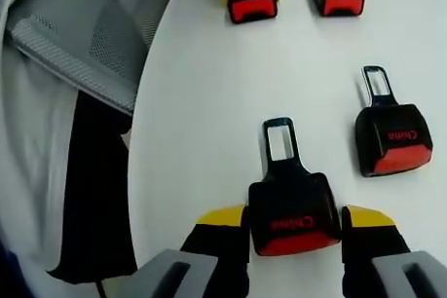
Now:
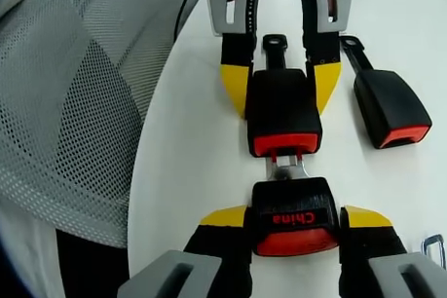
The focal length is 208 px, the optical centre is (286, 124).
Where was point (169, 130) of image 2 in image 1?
[176, 27]
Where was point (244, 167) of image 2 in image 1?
[227, 33]
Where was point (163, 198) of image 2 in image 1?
[169, 61]
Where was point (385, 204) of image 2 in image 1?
[331, 48]
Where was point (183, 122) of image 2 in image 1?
[186, 21]
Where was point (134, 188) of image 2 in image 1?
[148, 64]
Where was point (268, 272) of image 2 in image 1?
[238, 89]
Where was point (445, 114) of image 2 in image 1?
[395, 7]
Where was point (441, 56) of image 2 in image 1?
out of view
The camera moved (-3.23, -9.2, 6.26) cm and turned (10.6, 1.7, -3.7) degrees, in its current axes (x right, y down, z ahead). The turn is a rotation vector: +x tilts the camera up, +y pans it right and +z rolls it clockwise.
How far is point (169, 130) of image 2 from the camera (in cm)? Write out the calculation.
In image 1: (176, 27)
Lens distortion: too large to triangulate
Depth by eye ≈ 16.0 cm
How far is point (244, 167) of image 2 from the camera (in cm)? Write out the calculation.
In image 1: (227, 33)
Lens distortion: too large to triangulate
Depth by eye ≈ 14.6 cm
